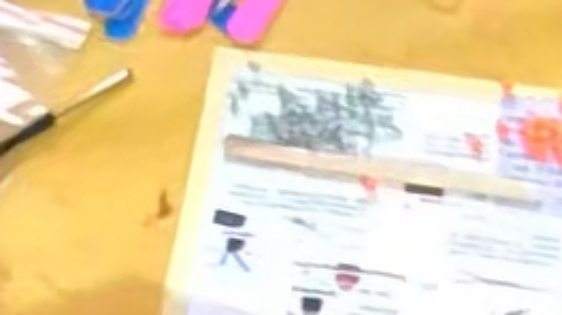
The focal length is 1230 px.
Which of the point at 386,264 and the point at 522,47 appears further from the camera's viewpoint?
the point at 522,47

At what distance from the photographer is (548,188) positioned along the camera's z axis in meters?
0.469

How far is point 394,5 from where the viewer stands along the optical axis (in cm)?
50.9

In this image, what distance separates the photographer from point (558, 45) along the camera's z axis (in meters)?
0.506

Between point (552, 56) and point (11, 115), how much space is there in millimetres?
218

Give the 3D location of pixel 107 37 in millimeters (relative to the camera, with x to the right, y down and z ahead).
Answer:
(-70, -49, 503)

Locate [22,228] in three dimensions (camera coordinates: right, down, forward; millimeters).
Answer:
(-95, 26, 461)

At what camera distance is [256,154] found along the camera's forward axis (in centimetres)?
47.6

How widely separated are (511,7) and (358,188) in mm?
110

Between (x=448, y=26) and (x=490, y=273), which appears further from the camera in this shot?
(x=448, y=26)

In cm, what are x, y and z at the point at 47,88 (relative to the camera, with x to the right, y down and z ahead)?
(-9.2, -2.7, 49.1)

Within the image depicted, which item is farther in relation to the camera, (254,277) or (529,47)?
(529,47)

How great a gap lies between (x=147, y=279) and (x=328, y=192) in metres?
0.075

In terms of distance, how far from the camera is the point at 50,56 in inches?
19.60

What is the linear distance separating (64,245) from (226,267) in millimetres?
60

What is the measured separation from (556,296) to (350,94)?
0.113m

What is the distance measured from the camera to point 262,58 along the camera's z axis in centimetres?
49.8

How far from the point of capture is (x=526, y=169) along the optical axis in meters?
0.474

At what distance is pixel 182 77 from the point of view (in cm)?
49.4

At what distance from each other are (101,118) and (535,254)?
17.5cm

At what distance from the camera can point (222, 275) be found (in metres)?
0.453
